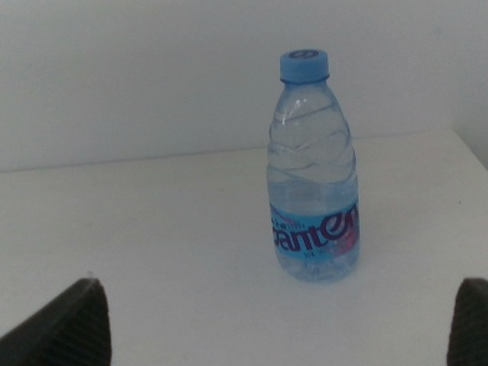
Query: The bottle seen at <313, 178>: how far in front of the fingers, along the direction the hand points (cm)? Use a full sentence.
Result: For the fingertips to be even with the bottle seen at <313, 178>, the arm must advance 24.8 centimeters.
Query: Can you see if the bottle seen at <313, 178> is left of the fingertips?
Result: No
